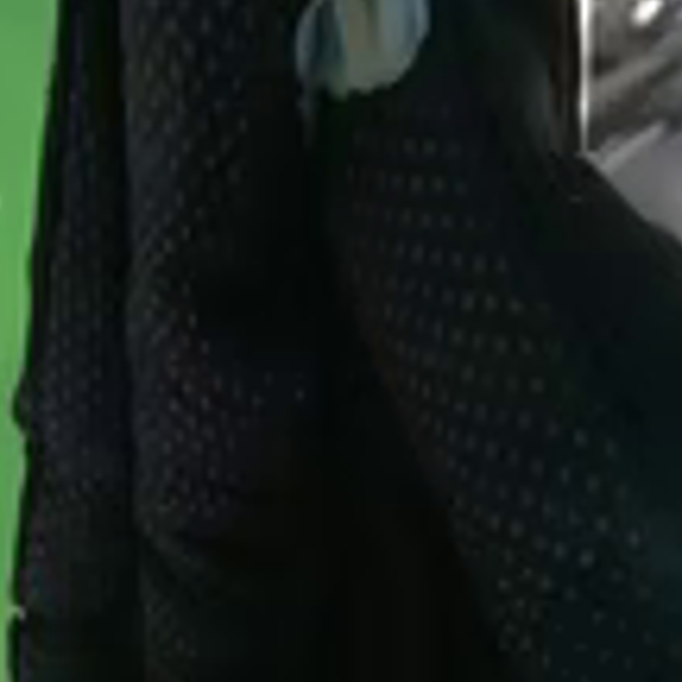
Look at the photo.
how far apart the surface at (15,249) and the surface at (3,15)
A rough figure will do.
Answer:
0.3 m
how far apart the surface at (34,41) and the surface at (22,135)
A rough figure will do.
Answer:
0.1 m
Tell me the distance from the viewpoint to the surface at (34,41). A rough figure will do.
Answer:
1.3 m
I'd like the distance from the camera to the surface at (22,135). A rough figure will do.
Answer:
1.3 m
